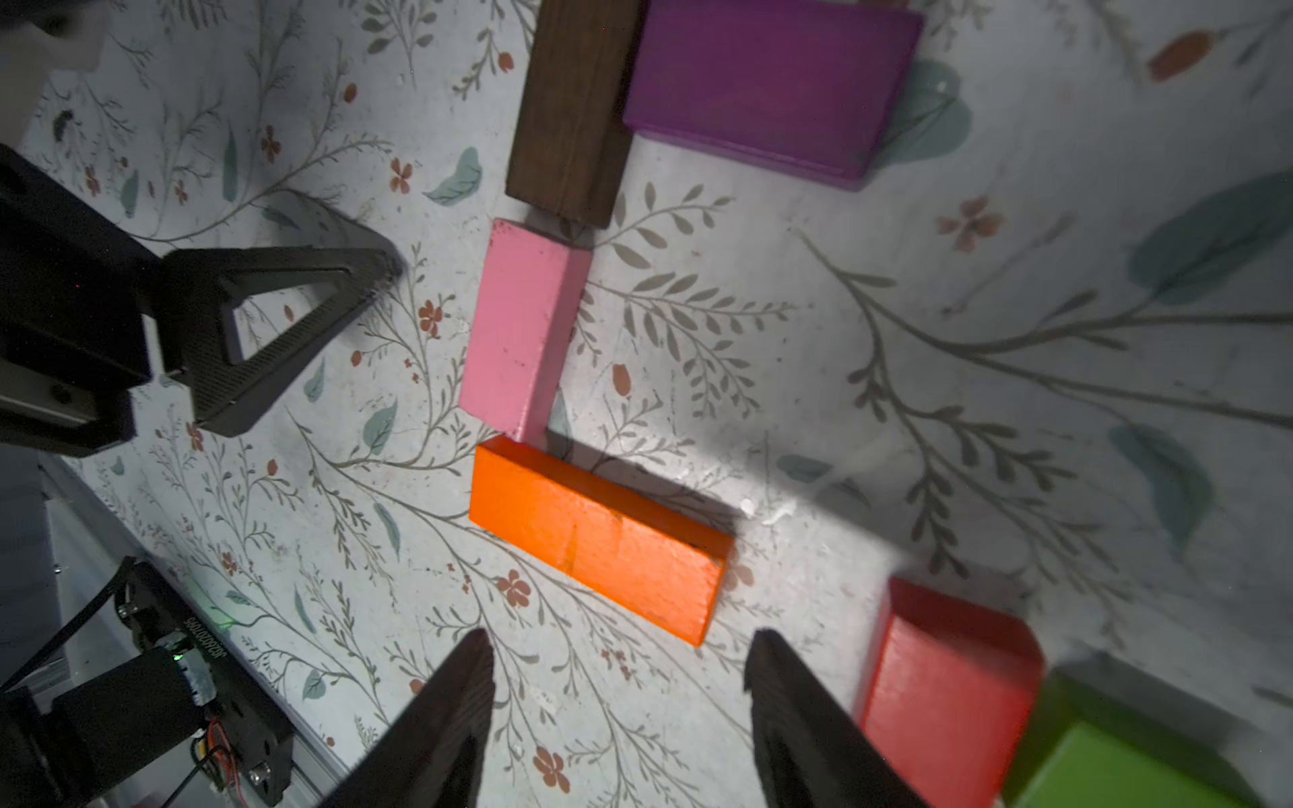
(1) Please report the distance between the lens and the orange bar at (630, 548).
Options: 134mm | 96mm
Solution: 134mm
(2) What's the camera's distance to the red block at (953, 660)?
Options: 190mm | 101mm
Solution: 101mm
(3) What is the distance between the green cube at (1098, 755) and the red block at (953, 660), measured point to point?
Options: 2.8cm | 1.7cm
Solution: 2.8cm
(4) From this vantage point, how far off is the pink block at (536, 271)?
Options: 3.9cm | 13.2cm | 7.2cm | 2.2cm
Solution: 13.2cm
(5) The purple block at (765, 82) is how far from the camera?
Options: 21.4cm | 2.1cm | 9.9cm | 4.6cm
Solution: 9.9cm
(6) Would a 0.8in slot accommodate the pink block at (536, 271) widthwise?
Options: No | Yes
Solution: No
